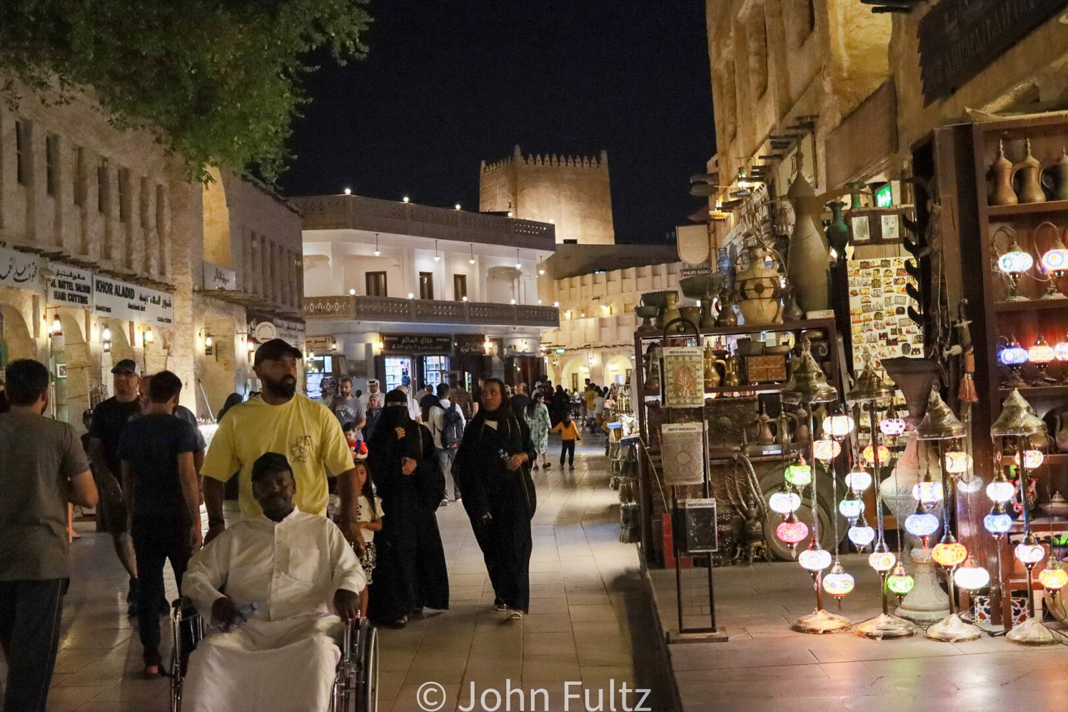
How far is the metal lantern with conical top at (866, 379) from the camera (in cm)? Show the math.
Edge pixels: (869, 357), (869, 401)
True size ≈ 27.9 cm
Size in pixels = 401 − 357 = 44 px
Focal length ≈ 1070 px
Depth = focal length × true size / size in pixels = 1070 × 27.9 / 44 = 678.5 cm
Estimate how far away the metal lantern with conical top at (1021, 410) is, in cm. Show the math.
Edge pixels: (990, 429), (1046, 429)
True size ≈ 30.7 cm
Size in pixels = 1046 − 990 = 56 px
Depth = focal length × true size / size in pixels = 1070 × 30.7 / 56 = 586.6 cm
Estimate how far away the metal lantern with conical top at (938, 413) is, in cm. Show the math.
Edge pixels: (932, 385), (932, 440)
True size ≈ 31.0 cm
Size in pixels = 440 − 385 = 55 px
Depth = focal length × true size / size in pixels = 1070 × 31.0 / 55 = 603.1 cm
